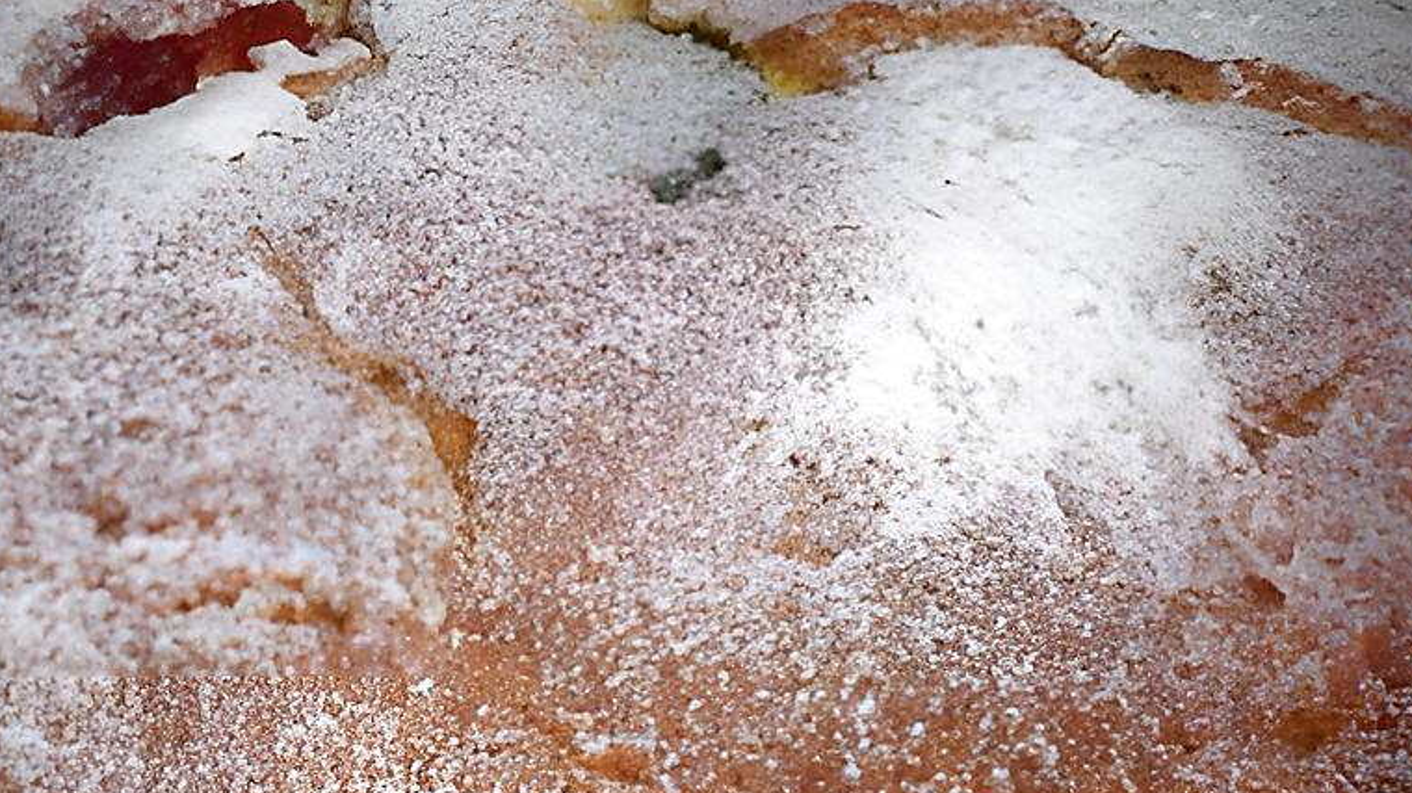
Input: Depth estimate for the red candied fruit, please. Use inches. Roughly is fine.
Output: 10 inches
